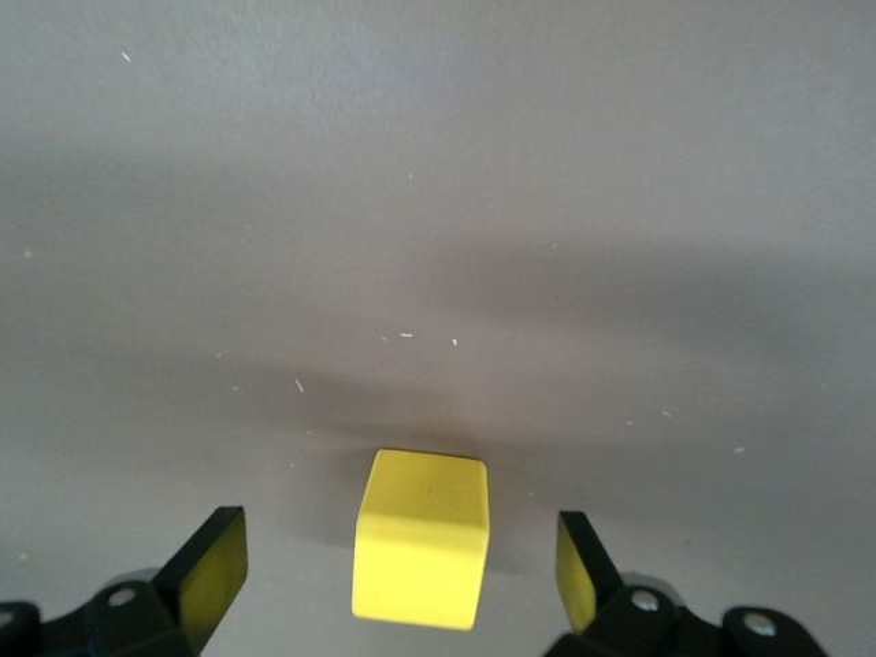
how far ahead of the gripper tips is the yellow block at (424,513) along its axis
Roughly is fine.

Approximately 3 centimetres.

